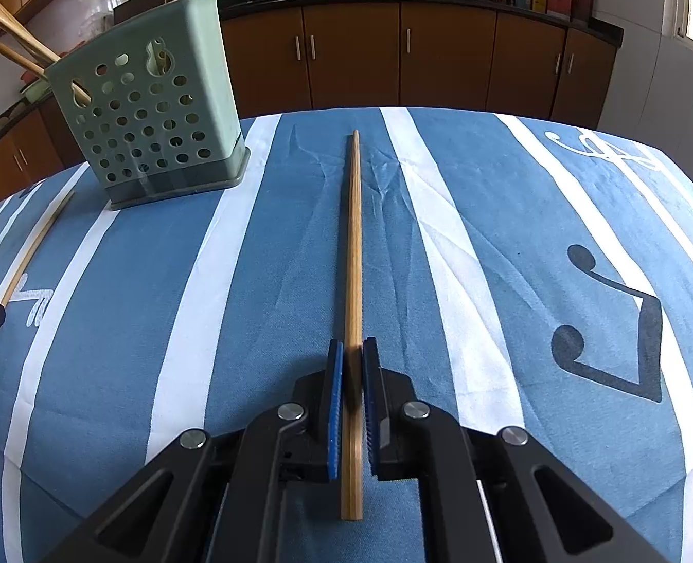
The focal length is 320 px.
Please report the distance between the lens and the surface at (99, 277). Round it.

Around 17 centimeters

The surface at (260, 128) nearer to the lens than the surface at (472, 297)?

Nope

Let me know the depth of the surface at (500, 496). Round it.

Around 6 centimeters

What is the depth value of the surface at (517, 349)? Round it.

Around 13 centimeters

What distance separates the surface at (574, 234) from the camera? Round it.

Around 17 centimeters

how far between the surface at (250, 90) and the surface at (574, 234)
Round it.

Around 135 centimeters

